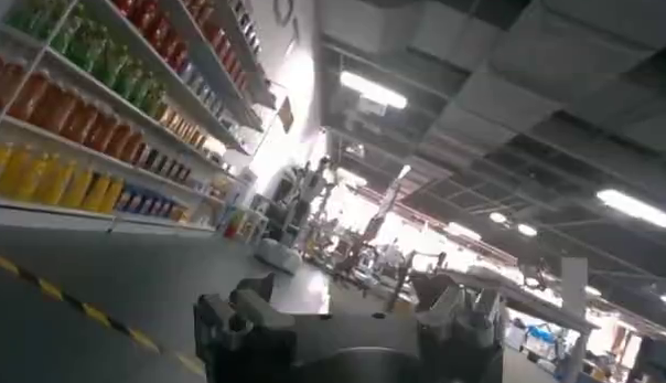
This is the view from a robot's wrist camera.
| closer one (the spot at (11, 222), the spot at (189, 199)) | the spot at (11, 222) |
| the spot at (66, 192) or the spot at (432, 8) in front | the spot at (66, 192) |
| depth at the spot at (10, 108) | 1.44 m |
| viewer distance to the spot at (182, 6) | 2.07 m |
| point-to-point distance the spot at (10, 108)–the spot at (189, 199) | 2.39 m |
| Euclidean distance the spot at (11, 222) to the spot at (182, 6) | 1.41 m |
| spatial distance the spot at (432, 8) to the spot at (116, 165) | 4.14 m |
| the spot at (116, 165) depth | 2.24 m |
